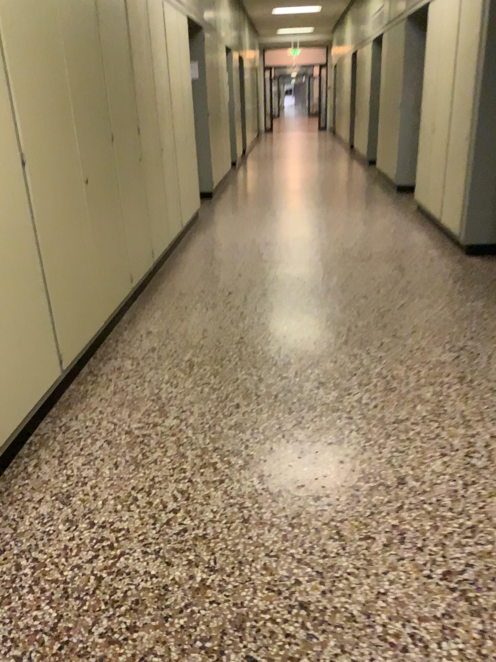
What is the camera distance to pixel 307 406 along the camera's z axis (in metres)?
2.64

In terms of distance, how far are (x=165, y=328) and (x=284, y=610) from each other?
2268mm

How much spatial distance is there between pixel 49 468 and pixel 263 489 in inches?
34.7

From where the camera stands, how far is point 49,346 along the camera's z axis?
256 cm

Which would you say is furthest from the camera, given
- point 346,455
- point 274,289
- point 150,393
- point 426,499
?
point 274,289

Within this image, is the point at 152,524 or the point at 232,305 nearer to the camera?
the point at 152,524

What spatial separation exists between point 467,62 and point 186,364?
3.45 metres

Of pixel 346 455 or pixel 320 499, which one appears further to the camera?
pixel 346 455

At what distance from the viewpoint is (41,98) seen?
247cm

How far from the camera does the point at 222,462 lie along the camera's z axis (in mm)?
2240

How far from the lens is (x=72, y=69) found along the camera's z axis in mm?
2848

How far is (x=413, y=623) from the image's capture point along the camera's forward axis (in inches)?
60.0

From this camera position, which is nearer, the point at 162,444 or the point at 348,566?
the point at 348,566

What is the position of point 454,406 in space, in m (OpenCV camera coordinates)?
(0.96, 0.38, 2.56)

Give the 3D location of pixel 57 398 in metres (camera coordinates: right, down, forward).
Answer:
(-0.94, 0.37, 2.74)

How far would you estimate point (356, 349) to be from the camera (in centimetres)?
321

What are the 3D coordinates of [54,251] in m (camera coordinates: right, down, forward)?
(-0.91, -0.34, 2.60)

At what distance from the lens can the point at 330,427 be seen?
8.07ft

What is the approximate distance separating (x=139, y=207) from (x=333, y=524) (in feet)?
9.62

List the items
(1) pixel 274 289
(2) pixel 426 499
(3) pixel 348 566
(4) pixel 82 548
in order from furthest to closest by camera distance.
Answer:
1. (1) pixel 274 289
2. (2) pixel 426 499
3. (4) pixel 82 548
4. (3) pixel 348 566

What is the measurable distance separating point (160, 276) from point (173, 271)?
156mm

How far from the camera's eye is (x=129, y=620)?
5.14 ft

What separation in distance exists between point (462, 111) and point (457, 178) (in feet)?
1.78
